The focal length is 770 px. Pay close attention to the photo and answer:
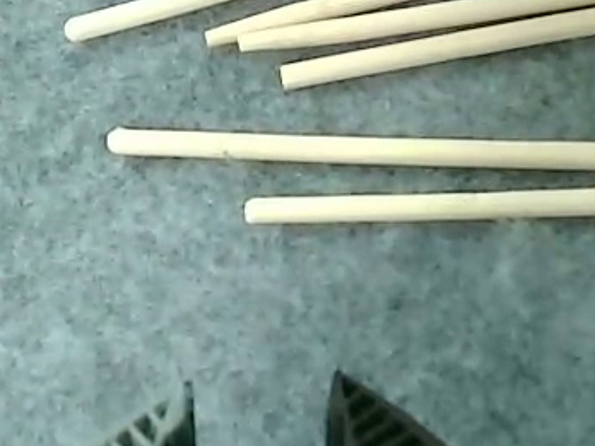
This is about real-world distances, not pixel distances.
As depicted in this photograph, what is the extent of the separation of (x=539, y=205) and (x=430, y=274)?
0.085 feet

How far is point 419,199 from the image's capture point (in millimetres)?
164

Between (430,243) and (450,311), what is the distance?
0.050 feet

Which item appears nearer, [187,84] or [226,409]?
[226,409]

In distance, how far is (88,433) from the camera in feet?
0.524

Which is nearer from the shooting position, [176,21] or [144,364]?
[144,364]

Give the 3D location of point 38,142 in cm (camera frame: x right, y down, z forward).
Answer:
(-6.1, -1.9, 18.3)

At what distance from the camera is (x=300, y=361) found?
16.0cm

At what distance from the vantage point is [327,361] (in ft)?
0.523

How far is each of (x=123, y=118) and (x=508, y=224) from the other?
9.1 cm

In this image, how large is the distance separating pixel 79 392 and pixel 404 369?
0.228 feet

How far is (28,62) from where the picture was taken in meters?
0.191

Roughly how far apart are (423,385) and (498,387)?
0.015 meters

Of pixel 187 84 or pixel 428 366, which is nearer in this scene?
pixel 428 366

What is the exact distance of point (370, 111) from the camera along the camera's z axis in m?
0.176

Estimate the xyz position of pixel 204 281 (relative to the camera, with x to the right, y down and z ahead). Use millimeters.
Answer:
(-20, 13, 168)

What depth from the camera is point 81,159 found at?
18.1cm

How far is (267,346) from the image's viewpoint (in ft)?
0.531

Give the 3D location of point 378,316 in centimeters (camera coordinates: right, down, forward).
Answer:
(1.7, 2.0, 16.1)

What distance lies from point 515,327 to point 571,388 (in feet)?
0.052

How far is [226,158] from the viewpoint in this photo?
0.576 feet
